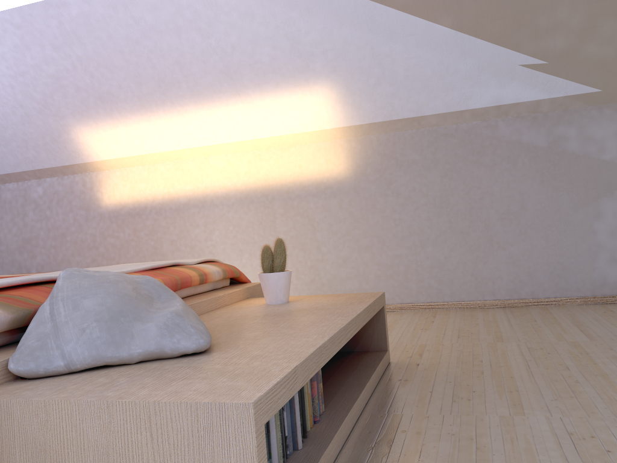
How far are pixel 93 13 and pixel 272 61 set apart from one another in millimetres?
1184

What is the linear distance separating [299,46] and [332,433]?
2597 millimetres

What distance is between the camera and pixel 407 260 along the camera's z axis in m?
3.69

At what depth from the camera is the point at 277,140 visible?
153 inches

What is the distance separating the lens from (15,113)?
4.10m

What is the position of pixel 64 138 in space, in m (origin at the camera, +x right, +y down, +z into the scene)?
(-1.92, -0.73, 4.20)

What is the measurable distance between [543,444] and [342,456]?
515mm

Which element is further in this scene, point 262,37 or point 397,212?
point 397,212

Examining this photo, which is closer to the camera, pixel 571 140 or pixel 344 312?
pixel 344 312

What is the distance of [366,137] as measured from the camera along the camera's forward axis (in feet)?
12.3

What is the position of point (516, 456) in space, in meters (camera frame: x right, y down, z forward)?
(0.51, 0.55, 1.31)

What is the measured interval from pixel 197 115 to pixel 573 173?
256 centimetres

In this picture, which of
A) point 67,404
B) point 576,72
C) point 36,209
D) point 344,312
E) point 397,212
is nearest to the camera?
point 67,404

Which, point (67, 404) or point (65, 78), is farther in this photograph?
point (65, 78)

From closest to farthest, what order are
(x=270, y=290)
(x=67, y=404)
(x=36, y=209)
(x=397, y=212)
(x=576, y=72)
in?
(x=67, y=404), (x=270, y=290), (x=576, y=72), (x=397, y=212), (x=36, y=209)

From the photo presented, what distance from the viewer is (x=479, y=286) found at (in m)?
3.56

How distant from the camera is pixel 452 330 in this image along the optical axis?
2.89 m

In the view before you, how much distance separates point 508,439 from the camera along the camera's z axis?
4.62ft

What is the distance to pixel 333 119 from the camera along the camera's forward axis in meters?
3.70

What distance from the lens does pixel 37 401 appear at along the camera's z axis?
3.40ft

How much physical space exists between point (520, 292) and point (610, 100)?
131 centimetres

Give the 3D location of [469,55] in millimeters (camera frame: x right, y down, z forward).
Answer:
(973, -1064, 3238)

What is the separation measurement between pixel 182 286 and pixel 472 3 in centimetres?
226
